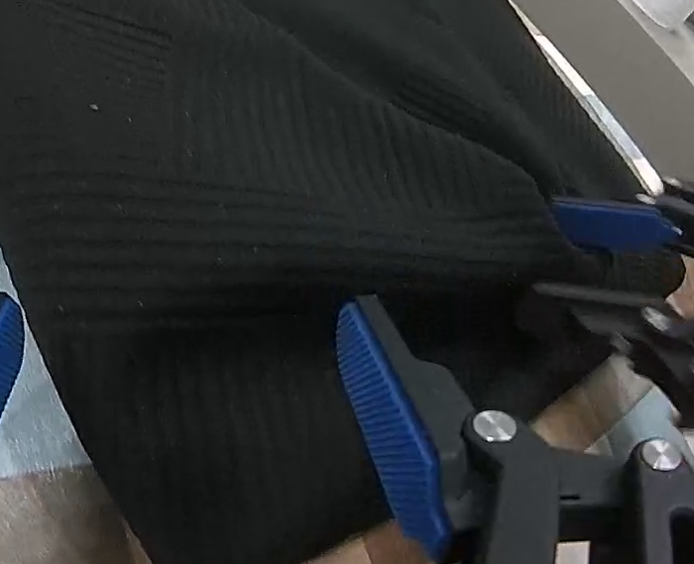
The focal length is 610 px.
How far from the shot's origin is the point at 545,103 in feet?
1.13

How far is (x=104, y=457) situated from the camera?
0.484 feet

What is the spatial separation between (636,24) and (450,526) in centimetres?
60.3

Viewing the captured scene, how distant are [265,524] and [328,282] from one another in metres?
0.07

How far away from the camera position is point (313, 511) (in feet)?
0.56

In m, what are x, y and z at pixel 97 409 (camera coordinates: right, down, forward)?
(-0.062, 0.035, 0.148)

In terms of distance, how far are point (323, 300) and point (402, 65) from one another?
15.2cm

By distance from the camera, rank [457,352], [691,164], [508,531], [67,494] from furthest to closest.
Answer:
[691,164] > [457,352] > [67,494] > [508,531]

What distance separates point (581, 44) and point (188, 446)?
0.59 m

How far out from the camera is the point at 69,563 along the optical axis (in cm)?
14.5

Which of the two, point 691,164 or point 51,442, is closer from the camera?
point 51,442

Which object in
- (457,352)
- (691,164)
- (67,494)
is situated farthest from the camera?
(691,164)

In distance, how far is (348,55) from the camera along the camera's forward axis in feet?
0.92

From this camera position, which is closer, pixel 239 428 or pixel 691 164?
pixel 239 428

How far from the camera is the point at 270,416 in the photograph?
0.17 metres

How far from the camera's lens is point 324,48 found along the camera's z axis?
0.28 meters

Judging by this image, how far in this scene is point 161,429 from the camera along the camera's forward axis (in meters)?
0.15

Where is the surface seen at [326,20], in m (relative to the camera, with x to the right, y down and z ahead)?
(-0.006, -0.127, 0.284)

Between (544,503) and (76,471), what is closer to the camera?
(544,503)

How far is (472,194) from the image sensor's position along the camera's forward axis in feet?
0.74

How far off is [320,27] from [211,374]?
0.626 ft

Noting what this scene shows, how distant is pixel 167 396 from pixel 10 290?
2.62 inches

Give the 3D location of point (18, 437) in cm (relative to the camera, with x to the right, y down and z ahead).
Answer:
(-8.9, 4.8, 15.4)
